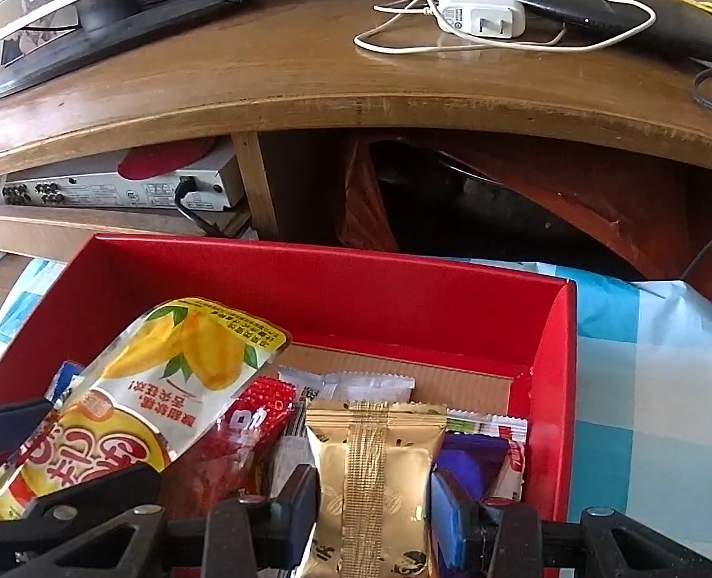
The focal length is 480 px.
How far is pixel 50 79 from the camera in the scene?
0.42 meters

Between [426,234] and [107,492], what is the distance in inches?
10.98

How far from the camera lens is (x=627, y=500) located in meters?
0.18

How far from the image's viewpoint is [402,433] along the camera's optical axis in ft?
0.46

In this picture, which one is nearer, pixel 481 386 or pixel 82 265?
pixel 481 386

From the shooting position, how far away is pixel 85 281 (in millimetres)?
264

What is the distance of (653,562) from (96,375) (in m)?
0.20

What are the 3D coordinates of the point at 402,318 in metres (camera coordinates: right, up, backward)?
(0.023, -0.015, -0.239)

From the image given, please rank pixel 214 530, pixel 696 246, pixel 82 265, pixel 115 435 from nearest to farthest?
1. pixel 214 530
2. pixel 115 435
3. pixel 82 265
4. pixel 696 246

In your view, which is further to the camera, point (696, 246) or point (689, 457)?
point (696, 246)

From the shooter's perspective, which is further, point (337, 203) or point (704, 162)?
point (337, 203)

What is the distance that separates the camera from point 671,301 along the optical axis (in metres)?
0.23

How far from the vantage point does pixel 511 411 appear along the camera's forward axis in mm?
225

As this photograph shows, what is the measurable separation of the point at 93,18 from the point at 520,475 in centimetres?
73.1

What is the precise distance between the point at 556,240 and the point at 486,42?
0.502ft

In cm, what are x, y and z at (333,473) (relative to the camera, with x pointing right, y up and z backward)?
(-0.7, -5.4, -13.4)

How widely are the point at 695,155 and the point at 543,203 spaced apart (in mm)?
111

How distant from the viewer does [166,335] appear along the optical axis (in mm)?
196

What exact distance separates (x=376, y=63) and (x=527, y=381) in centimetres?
19.0

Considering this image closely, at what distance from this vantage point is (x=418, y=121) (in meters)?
0.21

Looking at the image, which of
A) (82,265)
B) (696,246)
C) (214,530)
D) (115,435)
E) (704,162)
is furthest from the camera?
(696,246)

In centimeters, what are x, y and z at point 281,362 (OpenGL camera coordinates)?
(-4.2, -4.1, -26.4)

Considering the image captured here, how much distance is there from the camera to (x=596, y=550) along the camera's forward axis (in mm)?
65
